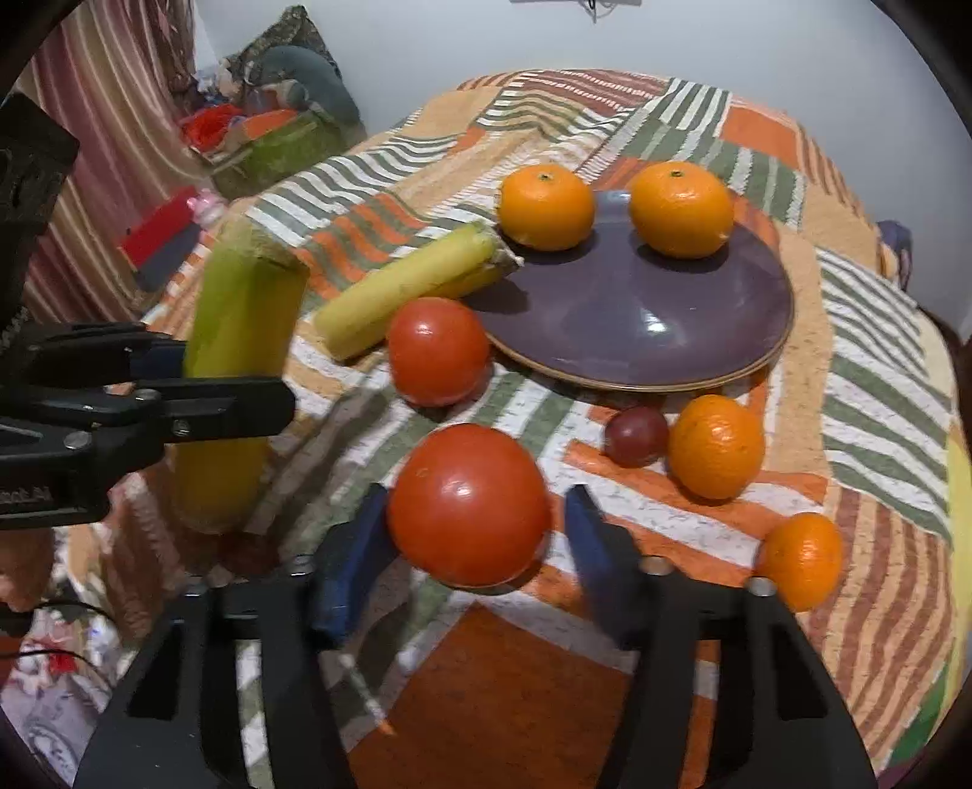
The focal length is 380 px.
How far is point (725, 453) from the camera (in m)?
0.098
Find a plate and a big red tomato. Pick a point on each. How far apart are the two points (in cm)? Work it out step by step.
Plate: at (605, 313), depth ~ 17.9 cm
Big red tomato: at (467, 502), depth ~ 9.2 cm
Gap in the image plane ~ 9.8 cm
Depth gap = 17.9 - 9.2 = 8.7 cm
Straight-line distance = sqrt(gap in the image plane**2 + depth gap**2) = sqrt(9.8**2 + 8.7**2) = 13.1 cm
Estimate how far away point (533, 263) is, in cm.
21.5
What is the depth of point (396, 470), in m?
0.138
